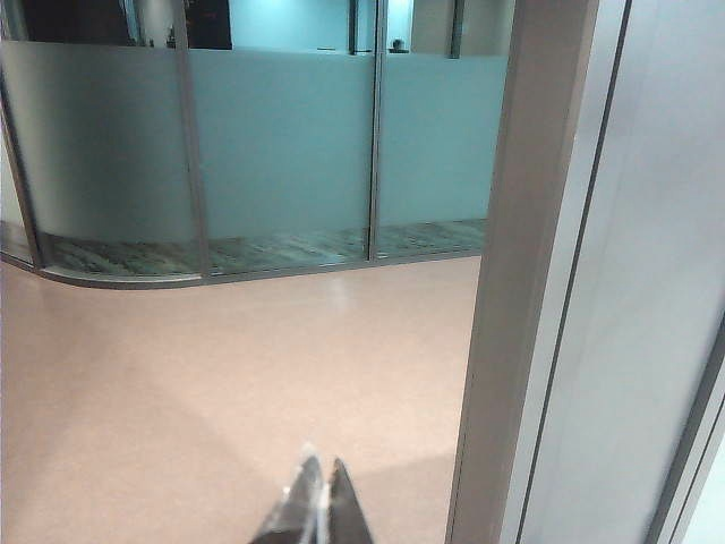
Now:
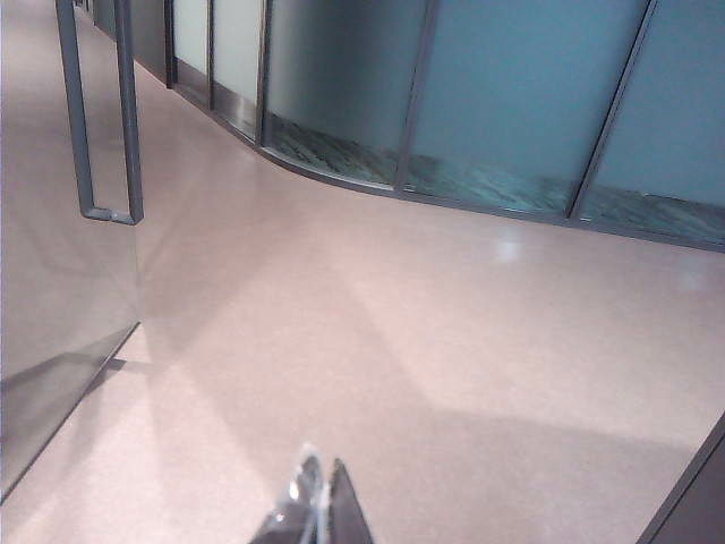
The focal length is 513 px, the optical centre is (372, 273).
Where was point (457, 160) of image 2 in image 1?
[255, 234]
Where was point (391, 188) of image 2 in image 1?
[198, 277]
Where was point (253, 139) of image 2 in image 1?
[31, 263]
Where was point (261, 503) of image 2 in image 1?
out of view
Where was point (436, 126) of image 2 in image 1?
[226, 208]
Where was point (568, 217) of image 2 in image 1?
[368, 259]
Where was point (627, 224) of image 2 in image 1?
[417, 250]
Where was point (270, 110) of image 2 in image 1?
[42, 230]
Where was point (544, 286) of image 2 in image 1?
[362, 331]
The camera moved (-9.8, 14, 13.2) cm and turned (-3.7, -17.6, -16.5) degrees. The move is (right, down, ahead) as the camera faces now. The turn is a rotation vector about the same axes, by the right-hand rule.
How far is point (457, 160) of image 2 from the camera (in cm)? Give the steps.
In image 1: (255, 234)
Lens distortion: small
Corrected for the turn = (255, 234) rotated by (3.7, 17.6, 16.5) degrees = (433, 193)
Shift in y = 193 - 160 = 33 px
Pixels from centre = 193 - 273 = -80 px
Depth = (focal length × move down - pixels from centre × move ahead) / shift = (513 × 14 - (-80) × 13.2) / 33 = (7182 - (-1056)) / 33 = 8238 / 33 = 249.6 cm
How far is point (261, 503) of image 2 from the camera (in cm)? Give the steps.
In image 1: out of view, so can't triangulate
Depth ≈ 103.9 cm
